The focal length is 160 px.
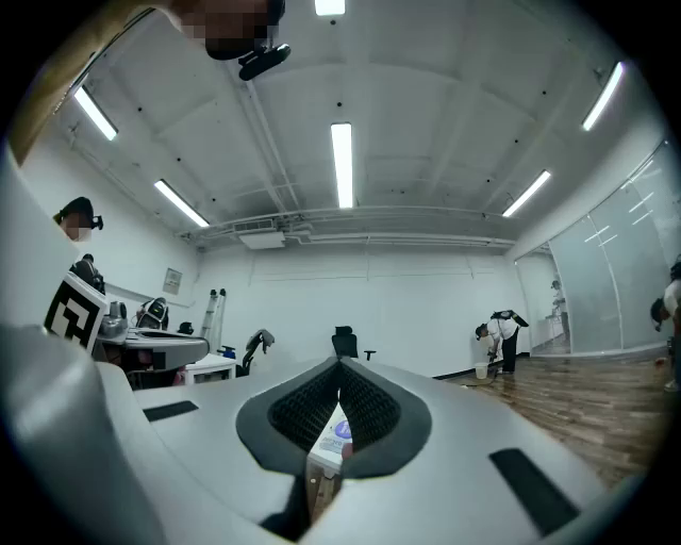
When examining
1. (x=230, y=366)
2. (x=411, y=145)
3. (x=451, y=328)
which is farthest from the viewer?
(x=451, y=328)

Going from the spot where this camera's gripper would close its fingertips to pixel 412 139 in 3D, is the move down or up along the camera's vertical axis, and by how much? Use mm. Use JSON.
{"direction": "up", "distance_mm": 2155}

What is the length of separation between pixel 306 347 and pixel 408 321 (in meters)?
1.92

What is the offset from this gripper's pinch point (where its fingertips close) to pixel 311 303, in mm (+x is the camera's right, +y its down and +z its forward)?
(-577, 461, 2885)

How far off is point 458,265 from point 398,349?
89.39 inches

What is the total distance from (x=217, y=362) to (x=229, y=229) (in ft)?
9.28

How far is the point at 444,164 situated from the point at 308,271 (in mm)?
3156

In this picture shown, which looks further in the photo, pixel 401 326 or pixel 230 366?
pixel 401 326

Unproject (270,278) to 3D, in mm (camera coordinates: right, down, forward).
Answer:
(-1479, 31, 3173)

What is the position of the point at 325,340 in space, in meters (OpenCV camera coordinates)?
(-0.305, 1.139, 2.772)

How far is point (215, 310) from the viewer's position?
109.37 inches

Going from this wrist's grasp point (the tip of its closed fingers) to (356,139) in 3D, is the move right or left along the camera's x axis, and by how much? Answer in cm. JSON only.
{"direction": "right", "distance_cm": 23.0}

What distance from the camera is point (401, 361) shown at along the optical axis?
2618 mm

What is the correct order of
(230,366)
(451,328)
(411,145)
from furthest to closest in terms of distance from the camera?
(451,328)
(411,145)
(230,366)

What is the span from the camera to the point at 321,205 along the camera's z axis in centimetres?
313.5

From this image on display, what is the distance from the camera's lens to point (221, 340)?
8.954 ft

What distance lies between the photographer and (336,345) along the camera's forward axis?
2.52 m

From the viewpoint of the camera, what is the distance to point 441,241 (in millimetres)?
2867

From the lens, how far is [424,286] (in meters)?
3.03

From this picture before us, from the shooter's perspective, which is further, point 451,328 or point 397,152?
point 451,328

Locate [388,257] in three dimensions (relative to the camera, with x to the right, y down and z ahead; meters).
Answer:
(0.978, -0.413, 3.260)

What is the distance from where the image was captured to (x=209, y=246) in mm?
3458

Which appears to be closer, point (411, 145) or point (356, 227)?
point (411, 145)

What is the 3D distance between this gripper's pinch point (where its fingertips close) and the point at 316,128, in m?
2.60

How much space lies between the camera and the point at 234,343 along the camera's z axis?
2717 millimetres

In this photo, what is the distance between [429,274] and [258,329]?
3.62 meters

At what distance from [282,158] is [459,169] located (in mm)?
3095
